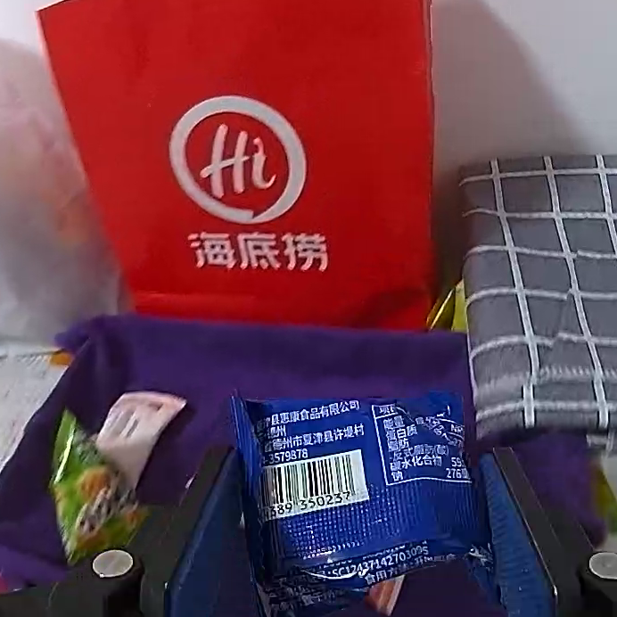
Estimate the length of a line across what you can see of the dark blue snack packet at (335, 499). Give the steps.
Real size ~ 4.6 cm
Opposite edges: (244, 516), (470, 475)
Apparent size = sqrt((470 - 244)**2 + (516 - 475)**2) = 230 px
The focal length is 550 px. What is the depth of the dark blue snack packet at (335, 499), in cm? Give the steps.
Distance from the camera = focal length * real size / apparent size = 550 * 4.6 / 230 = 11.0 cm
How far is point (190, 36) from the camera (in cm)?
25.6
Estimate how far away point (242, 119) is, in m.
0.287
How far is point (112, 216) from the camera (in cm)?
34.5
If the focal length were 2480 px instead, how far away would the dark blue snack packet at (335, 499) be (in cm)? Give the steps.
Distance from the camera = focal length * real size / apparent size = 2480 * 4.6 / 230 = 49.6 cm
